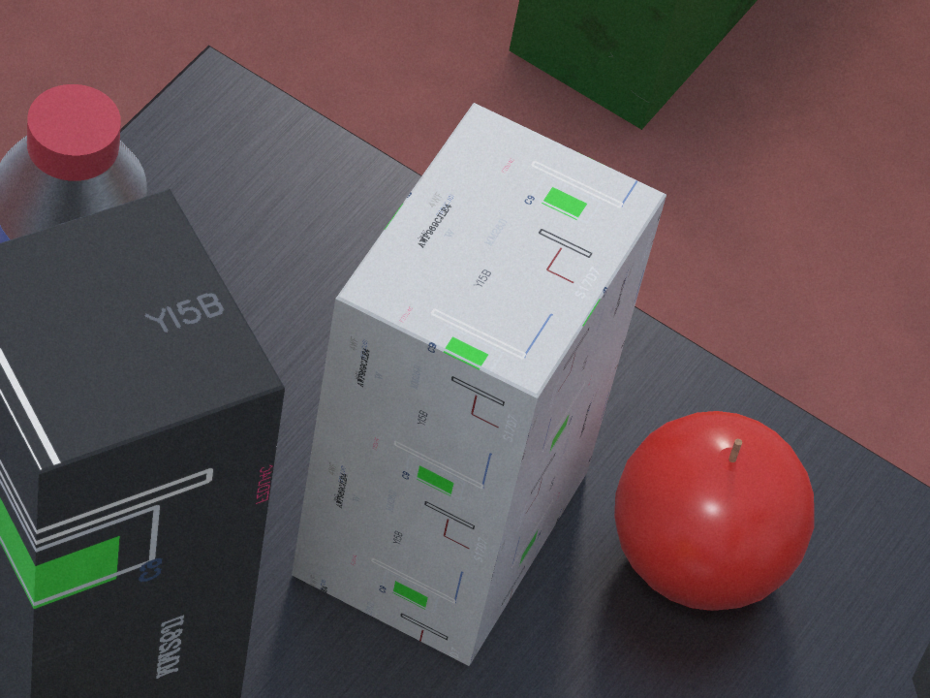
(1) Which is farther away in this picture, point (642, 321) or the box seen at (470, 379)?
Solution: Point (642, 321) sits farther back.
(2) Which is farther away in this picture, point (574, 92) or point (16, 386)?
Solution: Point (574, 92) sits farther back.
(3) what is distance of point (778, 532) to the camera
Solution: Close to 1.031m.
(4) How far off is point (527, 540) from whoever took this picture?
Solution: About 1.037m from the camera.
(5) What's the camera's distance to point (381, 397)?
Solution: About 0.959m.
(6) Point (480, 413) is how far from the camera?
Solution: That's 0.940m.
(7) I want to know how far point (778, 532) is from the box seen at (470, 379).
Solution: Somewhere around 0.152m.
